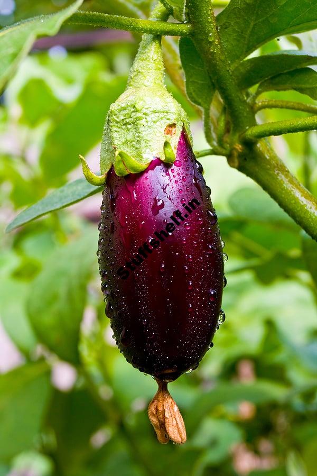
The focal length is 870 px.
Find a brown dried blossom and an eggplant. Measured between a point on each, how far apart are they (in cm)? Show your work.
Brown dried blossom: pixel (166, 417), depth ≈ 32.5 cm
Eggplant: pixel (156, 235), depth ≈ 31.3 cm
Gap in the image plane ≈ 6.7 cm
Depth gap = 32.5 - 31.3 = 1.2 cm
Total distance = sqrt(gap in the image plane^2 + depth gap^2) = sqrt(6.7^2 + 1.2^2) = 6.8 cm
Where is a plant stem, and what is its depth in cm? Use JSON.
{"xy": [130, 24], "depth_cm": 31.5}
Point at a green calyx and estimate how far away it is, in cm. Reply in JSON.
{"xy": [143, 114], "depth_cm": 32.1}
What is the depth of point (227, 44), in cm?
34.2
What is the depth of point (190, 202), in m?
0.316
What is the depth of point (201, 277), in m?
0.317
